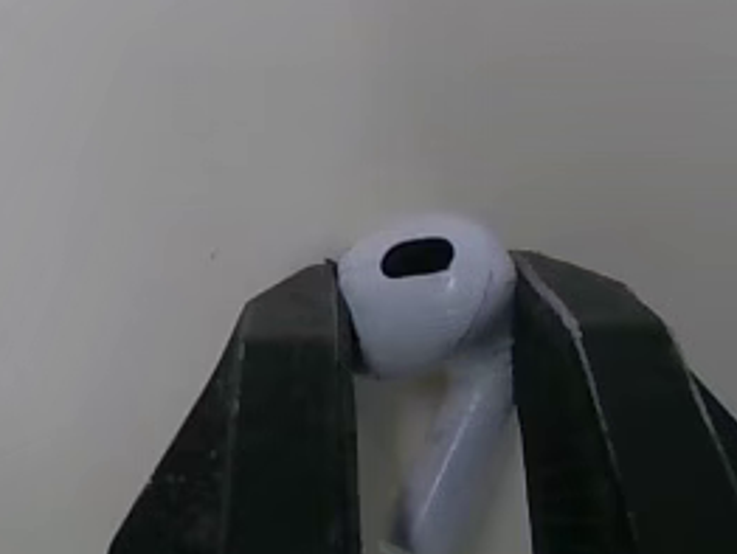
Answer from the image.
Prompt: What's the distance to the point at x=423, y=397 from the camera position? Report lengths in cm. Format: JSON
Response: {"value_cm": 9.7}

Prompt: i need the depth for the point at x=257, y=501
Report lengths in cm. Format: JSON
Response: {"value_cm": 6.9}

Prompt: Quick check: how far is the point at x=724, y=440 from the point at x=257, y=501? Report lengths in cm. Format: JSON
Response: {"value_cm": 3.0}

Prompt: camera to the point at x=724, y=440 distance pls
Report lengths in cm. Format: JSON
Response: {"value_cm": 7.3}

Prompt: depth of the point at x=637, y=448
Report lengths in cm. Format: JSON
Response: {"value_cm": 7.1}

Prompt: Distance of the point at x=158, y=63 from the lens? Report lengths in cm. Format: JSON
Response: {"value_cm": 10.3}

